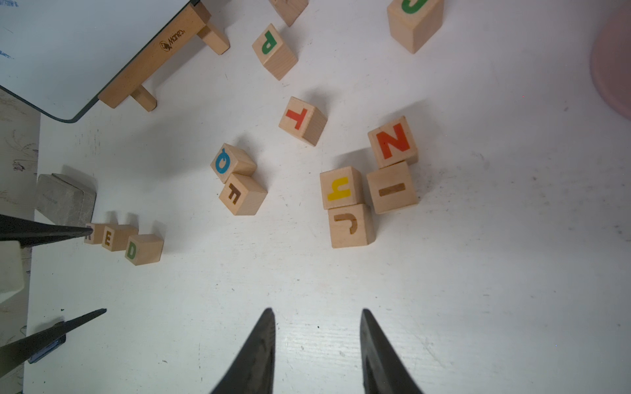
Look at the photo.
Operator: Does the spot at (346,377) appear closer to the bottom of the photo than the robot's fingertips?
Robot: Yes.
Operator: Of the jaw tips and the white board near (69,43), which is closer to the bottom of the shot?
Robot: The jaw tips are nearer the bottom of the shot than the white board near (69,43).
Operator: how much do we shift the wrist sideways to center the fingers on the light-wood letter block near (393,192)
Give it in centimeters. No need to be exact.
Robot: About 5 cm right, I think.
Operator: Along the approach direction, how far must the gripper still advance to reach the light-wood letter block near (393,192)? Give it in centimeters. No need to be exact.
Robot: Looks like 8 cm.
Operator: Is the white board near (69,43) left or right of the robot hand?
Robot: Confirmed: left.
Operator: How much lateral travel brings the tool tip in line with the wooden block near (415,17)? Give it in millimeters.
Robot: It comes to 70 mm right.
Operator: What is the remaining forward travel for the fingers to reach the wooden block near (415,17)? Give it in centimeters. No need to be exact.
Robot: 14 cm more.
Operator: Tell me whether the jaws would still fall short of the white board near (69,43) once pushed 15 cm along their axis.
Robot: yes
